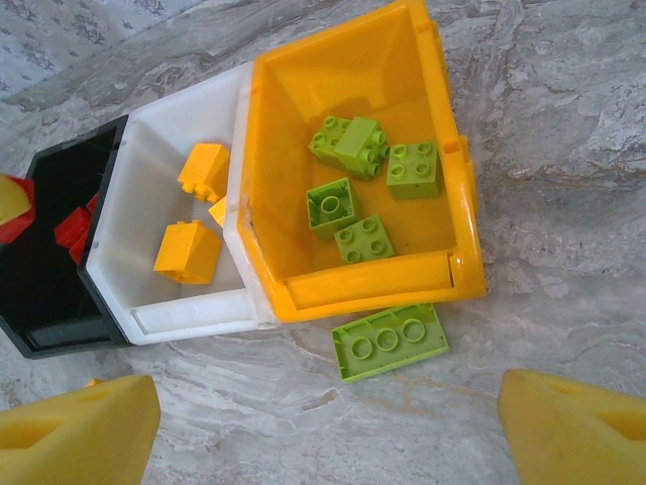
The depth of the spot at <127, 56> is 21.9 in.
The depth of the spot at <50, 342> is 12.3 in.
The depth of the green plate at <390, 342> is 9.0 in.
The depth of the spot at <9, 346> is 15.4 in.
